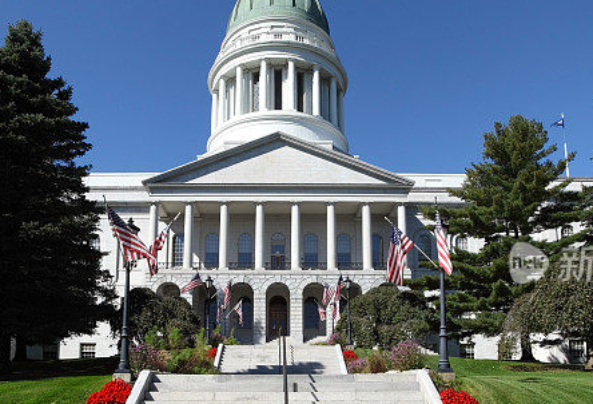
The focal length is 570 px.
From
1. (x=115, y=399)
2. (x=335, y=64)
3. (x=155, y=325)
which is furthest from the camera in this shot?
(x=335, y=64)

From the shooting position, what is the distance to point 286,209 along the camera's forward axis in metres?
42.5

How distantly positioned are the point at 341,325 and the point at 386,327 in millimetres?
6324

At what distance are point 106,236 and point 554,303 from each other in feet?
110

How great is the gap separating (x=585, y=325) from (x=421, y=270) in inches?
817

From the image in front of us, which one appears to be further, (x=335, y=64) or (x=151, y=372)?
(x=335, y=64)

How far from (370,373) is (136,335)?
431 inches

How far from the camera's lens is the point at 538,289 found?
2347 cm

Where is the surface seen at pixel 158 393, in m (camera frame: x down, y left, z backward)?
(4.41, 3.19, -12.56)

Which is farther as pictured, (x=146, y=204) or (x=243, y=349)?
(x=146, y=204)

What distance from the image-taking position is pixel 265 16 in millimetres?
56165

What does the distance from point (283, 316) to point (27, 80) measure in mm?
23618

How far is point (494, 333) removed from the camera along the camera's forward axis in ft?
94.4

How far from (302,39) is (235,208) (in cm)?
2066

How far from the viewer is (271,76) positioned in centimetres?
5404

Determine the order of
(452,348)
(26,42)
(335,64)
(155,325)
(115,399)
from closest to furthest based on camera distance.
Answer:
(115,399), (155,325), (26,42), (452,348), (335,64)

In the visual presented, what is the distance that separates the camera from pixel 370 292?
28.0 metres

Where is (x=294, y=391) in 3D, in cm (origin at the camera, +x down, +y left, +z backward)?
(444, 5, -1295)

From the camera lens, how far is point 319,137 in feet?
171

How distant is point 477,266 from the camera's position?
30.3 meters

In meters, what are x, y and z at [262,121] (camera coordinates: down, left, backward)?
(-7.01, 3.09, -51.18)

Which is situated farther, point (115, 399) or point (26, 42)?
point (26, 42)

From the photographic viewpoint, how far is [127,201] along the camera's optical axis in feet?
152
